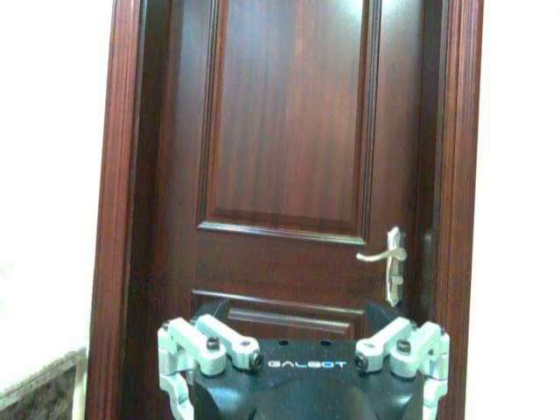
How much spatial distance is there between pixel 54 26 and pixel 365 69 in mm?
789

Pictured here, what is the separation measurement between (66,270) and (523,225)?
103.5 centimetres

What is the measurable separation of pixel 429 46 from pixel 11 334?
108.8cm

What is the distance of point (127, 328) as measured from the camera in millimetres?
667

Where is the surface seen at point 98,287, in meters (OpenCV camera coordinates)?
(-0.431, 0.130, 0.645)

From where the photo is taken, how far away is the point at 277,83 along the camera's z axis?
75.5 cm

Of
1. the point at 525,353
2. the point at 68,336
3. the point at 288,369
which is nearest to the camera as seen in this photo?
the point at 288,369

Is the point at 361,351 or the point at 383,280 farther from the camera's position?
the point at 383,280

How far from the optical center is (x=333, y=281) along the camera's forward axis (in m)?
0.73

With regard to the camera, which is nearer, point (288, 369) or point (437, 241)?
point (288, 369)

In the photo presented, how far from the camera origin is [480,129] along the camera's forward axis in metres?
0.62

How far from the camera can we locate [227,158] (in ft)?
2.48

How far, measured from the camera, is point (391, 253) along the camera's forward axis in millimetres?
675

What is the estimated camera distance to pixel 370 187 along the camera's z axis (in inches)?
28.64

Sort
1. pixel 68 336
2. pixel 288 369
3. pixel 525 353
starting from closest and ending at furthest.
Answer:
pixel 288 369 → pixel 525 353 → pixel 68 336

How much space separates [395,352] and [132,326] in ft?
2.35

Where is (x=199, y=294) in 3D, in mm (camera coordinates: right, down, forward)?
(-227, 163, 748)

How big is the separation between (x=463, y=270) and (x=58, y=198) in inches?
36.95

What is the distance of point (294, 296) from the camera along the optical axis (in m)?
0.73

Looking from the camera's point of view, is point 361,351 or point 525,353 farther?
point 525,353

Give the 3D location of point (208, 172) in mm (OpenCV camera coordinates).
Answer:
(-206, -80, 759)

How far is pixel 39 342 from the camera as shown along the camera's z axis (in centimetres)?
60.0

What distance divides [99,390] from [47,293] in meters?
0.21
